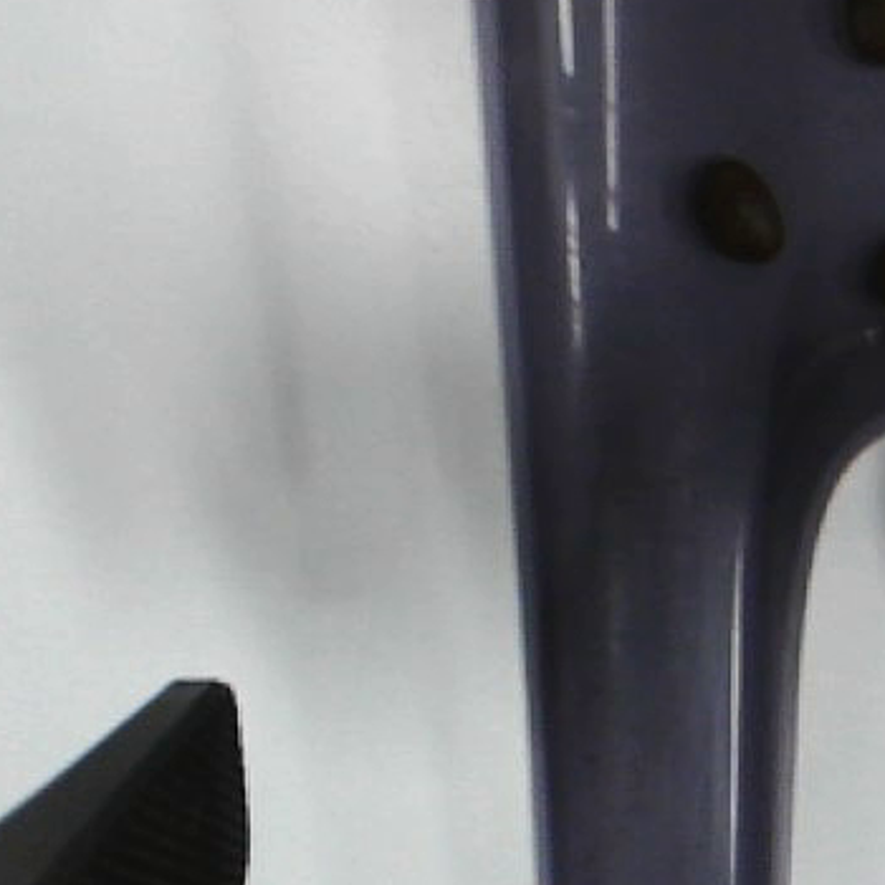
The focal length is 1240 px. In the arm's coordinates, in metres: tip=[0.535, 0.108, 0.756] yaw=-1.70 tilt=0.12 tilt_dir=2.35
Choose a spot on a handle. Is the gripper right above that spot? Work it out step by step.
Handle: pixel (638, 719)
Spot straight below the gripper: (583, 607)
Error right in the picture ≈ 0.007 m
Error up in the picture ≈ -0.015 m
Picture right, in the arm's axes = (cos(yaw), sin(yaw)) = (cos(-1.70), sin(-1.70)) = (-0.129, -0.992)
Picture up, in the arm's axes = (-sin(yaw), cos(yaw)) = (0.992, -0.129)
Move = error right × picture right + error up × picture up = 0.007 × (-0.129, -0.992) + (-0.015) × (0.992, -0.129) = (-0.016, -0.005) m
New position = tip + move = (0.535, 0.108) + (-0.016, -0.005) = (0.519, 0.103) m
Distance to move = √((-0.016)² + (-0.005)²) = 0.017 m
Lined up (within 0.02 m)? 0.017 < 0.02, so yes
